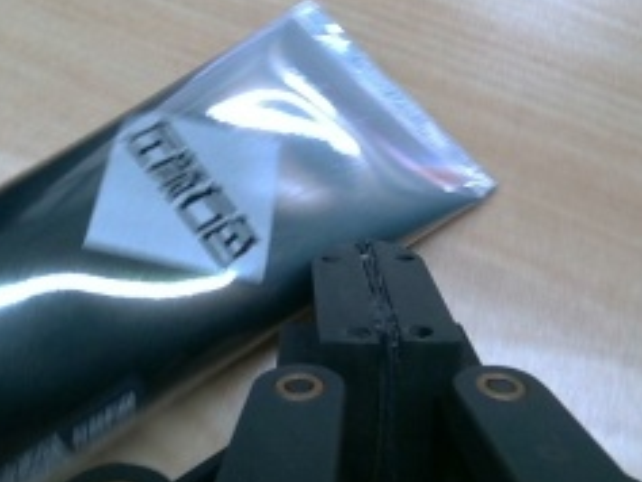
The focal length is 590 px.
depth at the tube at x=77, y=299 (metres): 0.098
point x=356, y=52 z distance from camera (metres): 0.125
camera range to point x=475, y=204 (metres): 0.124
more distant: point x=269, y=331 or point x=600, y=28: point x=600, y=28
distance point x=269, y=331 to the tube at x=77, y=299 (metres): 0.033
